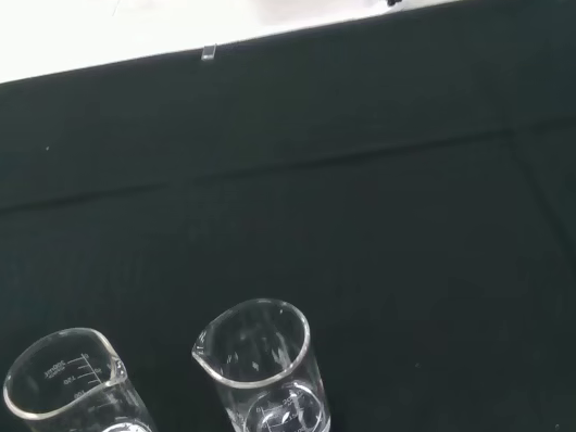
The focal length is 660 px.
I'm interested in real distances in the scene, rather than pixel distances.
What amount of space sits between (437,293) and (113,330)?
27.2 cm

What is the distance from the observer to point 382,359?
1.600 ft

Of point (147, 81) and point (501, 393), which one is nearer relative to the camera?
point (501, 393)

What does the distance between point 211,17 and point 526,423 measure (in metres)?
2.594

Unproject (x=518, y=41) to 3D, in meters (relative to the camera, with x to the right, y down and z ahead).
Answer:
(0.283, -0.214, 0.818)

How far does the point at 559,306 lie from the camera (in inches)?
19.44

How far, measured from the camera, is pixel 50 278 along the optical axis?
637 mm

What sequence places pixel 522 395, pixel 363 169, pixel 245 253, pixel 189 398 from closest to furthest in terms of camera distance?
pixel 522 395 → pixel 189 398 → pixel 245 253 → pixel 363 169

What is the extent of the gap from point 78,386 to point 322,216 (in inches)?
10.62

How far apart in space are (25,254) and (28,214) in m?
0.071

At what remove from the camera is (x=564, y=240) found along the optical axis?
1.793 ft

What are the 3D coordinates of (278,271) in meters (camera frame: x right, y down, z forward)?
(-0.008, 0.049, 0.583)

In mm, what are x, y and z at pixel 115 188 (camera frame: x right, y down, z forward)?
(-188, -30, 736)

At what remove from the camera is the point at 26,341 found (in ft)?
1.896

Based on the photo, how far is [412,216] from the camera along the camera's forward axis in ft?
1.987

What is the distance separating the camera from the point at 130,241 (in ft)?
2.157

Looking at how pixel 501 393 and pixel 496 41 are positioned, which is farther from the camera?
pixel 496 41

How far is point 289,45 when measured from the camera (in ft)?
3.066

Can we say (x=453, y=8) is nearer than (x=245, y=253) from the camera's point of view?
No

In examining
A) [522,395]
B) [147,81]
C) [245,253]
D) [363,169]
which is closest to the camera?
[522,395]

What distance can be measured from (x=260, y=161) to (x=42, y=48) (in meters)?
2.416

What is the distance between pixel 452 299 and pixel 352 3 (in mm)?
2319

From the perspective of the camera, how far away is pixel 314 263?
58.2 cm
